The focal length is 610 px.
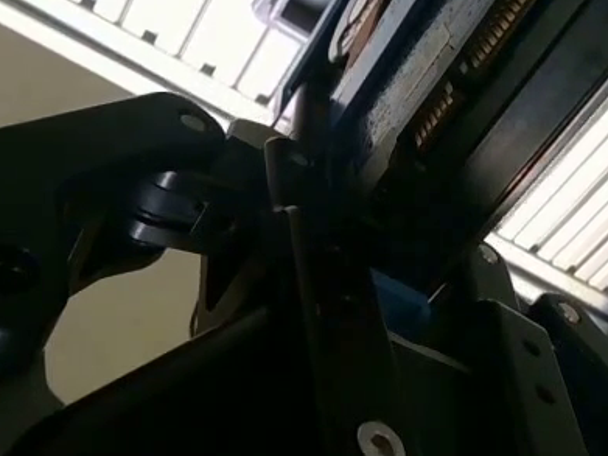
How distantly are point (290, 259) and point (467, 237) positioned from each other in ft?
0.126

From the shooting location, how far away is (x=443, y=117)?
0.105 metres

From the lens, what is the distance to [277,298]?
0.086m

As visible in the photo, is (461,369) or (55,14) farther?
(55,14)

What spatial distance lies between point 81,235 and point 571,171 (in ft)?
1.339

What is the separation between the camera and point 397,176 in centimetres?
11.0

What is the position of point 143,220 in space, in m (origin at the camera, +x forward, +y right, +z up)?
(0.101, -0.026, 0.001)

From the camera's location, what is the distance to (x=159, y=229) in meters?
0.102

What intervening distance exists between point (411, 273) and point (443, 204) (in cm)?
1.5

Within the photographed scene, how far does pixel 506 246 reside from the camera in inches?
18.31

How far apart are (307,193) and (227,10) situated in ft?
0.974

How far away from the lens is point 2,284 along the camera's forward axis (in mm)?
66

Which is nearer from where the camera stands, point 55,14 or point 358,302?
point 358,302

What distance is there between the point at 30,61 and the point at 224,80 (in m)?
0.123

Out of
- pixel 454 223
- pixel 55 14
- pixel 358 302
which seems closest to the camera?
pixel 358 302

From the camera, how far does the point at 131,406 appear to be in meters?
0.065

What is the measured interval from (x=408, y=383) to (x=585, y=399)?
0.119ft

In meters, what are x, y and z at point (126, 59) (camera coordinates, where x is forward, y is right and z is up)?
(0.391, -0.113, 0.107)

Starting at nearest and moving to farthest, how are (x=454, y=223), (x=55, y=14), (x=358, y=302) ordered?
(x=358, y=302)
(x=454, y=223)
(x=55, y=14)

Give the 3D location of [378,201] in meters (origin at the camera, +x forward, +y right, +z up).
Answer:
(0.112, 0.014, 0.005)

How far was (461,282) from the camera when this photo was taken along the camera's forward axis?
113mm

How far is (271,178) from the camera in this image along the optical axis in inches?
4.18
